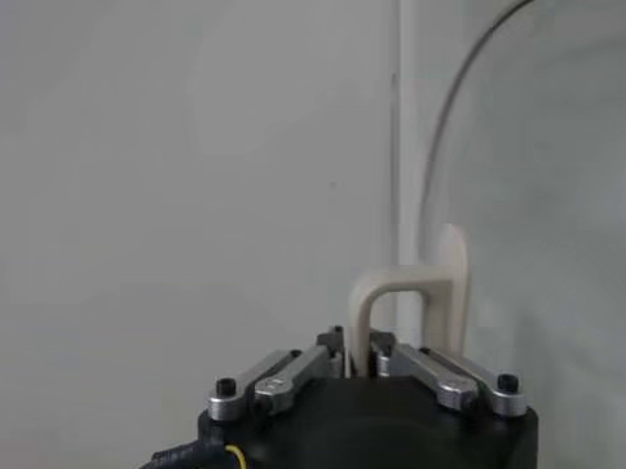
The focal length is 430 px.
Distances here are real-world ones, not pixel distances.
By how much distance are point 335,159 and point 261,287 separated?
0.164 meters

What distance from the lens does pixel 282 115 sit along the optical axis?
17.61 inches

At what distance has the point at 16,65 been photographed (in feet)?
1.374

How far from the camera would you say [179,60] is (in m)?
0.430

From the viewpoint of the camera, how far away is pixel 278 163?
1.497 ft

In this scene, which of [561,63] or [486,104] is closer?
[561,63]

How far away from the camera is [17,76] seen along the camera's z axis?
421 millimetres

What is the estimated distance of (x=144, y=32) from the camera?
1.386 feet

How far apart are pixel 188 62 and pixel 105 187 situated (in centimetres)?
15.4

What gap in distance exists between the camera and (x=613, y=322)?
0.154 metres

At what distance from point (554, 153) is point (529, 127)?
0.082 ft

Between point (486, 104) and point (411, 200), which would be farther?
point (411, 200)

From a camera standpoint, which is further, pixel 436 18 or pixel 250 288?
pixel 250 288

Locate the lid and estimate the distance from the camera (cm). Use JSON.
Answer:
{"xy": [586, 191], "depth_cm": 16.6}

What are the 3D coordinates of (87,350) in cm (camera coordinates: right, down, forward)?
(-25.0, 12.9, 47.8)

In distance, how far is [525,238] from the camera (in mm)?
211

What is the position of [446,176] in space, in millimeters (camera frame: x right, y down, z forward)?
(101, -44, 316)

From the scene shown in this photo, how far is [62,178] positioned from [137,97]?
0.372 feet
